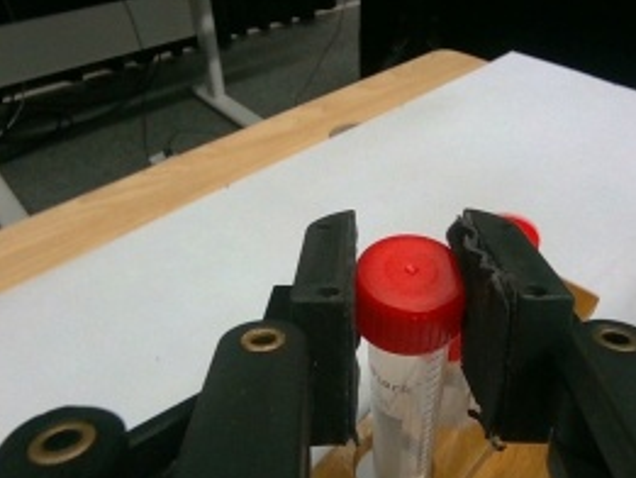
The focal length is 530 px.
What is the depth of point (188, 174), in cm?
45.4
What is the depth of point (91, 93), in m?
1.930
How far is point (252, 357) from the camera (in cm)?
6.6
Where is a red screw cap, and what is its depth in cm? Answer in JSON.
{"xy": [410, 301], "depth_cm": 8.3}
